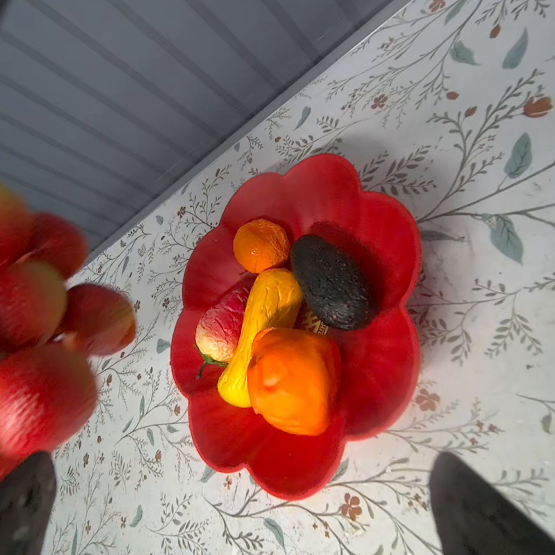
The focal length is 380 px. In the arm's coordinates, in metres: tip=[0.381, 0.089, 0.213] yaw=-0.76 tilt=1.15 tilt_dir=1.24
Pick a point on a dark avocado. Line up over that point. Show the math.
Dark avocado: pixel (333, 283)
Spot straight below the gripper: (470, 475)
Error right in the image ≈ -0.044 m
Error up in the image ≈ 0.115 m
Image right, in the arm's axes = (cos(yaw), sin(yaw)) = (cos(-0.76), sin(-0.76)) = (0.725, -0.689)
Image up, in the arm's axes = (-sin(yaw), cos(yaw)) = (0.689, 0.725)
Move = error right × image right + error up × image up = -0.044 × (0.725, -0.689) + 0.115 × (0.689, 0.725) = (0.047, 0.114) m
Target = tip + move = (0.381, 0.089) + (0.047, 0.114) = (0.428, 0.203) m
Length of the move = √(0.047² + 0.114²) = 0.123 m
Lined up before the move (within 0.02 m)? 0.123 ≥ 0.02, so no
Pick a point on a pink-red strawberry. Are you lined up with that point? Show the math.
Pink-red strawberry: pixel (220, 326)
Spot straight below the gripper: (470, 475)
Error right in the image ≈ -0.161 m
Error up in the image ≈ 0.112 m
Image right, in the arm's axes = (cos(yaw), sin(yaw)) = (cos(-0.76), sin(-0.76)) = (0.725, -0.689)
Image up, in the arm's axes = (-sin(yaw), cos(yaw)) = (0.689, 0.725)
Move = error right × image right + error up × image up = -0.161 × (0.725, -0.689) + 0.112 × (0.689, 0.725) = (-0.040, 0.192) m
Target = tip + move = (0.381, 0.089) + (-0.040, 0.192) = (0.341, 0.281) m
Length of the move = √((-0.040)² + 0.192²) = 0.196 m
Lined up (within 0.02 m)? 0.196 ≥ 0.02, so no
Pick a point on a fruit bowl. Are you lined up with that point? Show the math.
Fruit bowl: pixel (382, 385)
Spot straight below the gripper: (470, 475)
Error right in the image ≈ -0.035 m
Error up in the image ≈ 0.051 m
Image right, in the arm's axes = (cos(yaw), sin(yaw)) = (cos(-0.76), sin(-0.76)) = (0.725, -0.689)
Image up, in the arm's axes = (-sin(yaw), cos(yaw)) = (0.689, 0.725)
Move = error right × image right + error up × image up = -0.035 × (0.725, -0.689) + 0.051 × (0.689, 0.725) = (0.010, 0.061) m
Target = tip + move = (0.381, 0.089) + (0.010, 0.061) = (0.391, 0.150) m
Length of the move = √(0.010² + 0.061²) = 0.062 m
Lined up (within 0.02 m)? 0.062 ≥ 0.02, so no
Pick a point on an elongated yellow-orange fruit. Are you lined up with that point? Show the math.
Elongated yellow-orange fruit: pixel (263, 315)
Spot straight below the gripper: (470, 475)
Error right in the image ≈ -0.117 m
Error up in the image ≈ 0.113 m
Image right, in the arm's axes = (cos(yaw), sin(yaw)) = (cos(-0.76), sin(-0.76)) = (0.725, -0.689)
Image up, in the arm's axes = (-sin(yaw), cos(yaw)) = (0.689, 0.725)
Move = error right × image right + error up × image up = -0.117 × (0.725, -0.689) + 0.113 × (0.689, 0.725) = (-0.007, 0.163) m
Target = tip + move = (0.381, 0.089) + (-0.007, 0.163) = (0.374, 0.252) m
Length of the move = √((-0.007)² + 0.163²) = 0.163 m
Lined up (within 0.02 m)? 0.163 ≥ 0.02, so no
